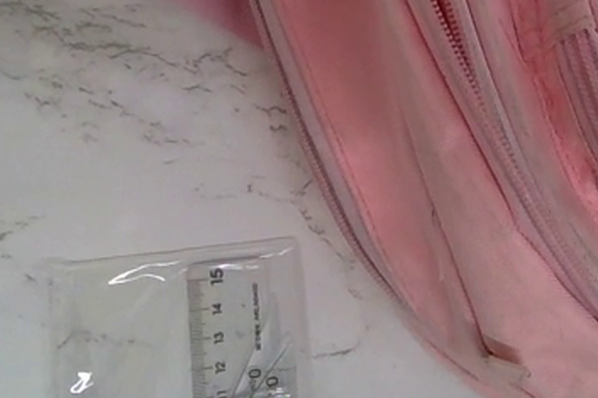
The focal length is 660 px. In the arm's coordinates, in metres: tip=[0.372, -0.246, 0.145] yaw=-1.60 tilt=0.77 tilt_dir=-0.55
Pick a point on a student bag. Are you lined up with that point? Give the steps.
Student bag: at (548, 49)
Going straight down, the gripper lands at: (103, 288)
Error right in the image ≈ 0.095 m
Error up in the image ≈ 0.067 m
Image right, in the arm's axes = (cos(yaw), sin(yaw)) = (cos(-1.60), sin(-1.60)) = (-0.029, -1.000)
Image up, in the arm's axes = (-sin(yaw), cos(yaw)) = (1.000, -0.029)
Move = error right * image right + error up * image up = 0.095 * (-0.029, -1.000) + 0.067 * (1.000, -0.029) = (0.064, -0.097) m
Goal = tip + move = (0.372, -0.246) + (0.064, -0.097) = (0.436, -0.343) m
Length of the move = sqrt(0.064^2 + (-0.097)^2) = 0.116 m
Lined up (within 0.02 m)? 0.116 >= 0.02, so no
